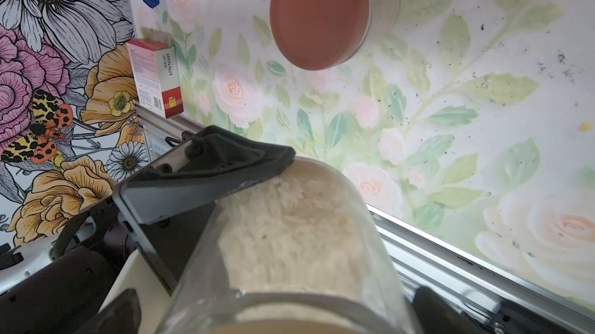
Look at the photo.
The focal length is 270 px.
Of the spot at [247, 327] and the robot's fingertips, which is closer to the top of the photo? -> The robot's fingertips are closer to the top edge than the spot at [247, 327].
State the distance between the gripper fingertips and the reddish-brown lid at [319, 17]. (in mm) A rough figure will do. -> Measured at the fingertips, my distance to the reddish-brown lid at [319, 17] is 188 mm.
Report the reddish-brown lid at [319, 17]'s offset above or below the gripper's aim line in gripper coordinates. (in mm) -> For the arm to point straight at the reddish-brown lid at [319, 17], its up/down shift in the gripper's frame is 73 mm up.
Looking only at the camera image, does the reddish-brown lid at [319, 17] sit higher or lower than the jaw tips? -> The reddish-brown lid at [319, 17] is higher in the camera image.
